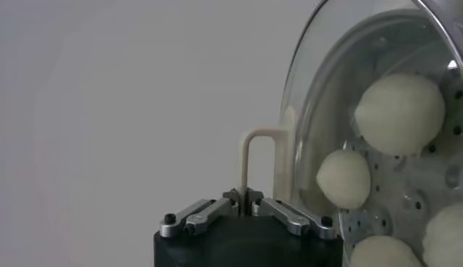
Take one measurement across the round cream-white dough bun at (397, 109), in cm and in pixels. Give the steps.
True span: about 7.9 cm
Endpoints: (372, 84), (429, 141)
Span in pixels = sqrt((429 - 372)^2 + (141 - 84)^2) = 81 px
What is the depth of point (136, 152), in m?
0.508
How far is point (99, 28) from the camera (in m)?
0.476
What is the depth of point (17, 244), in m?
0.524
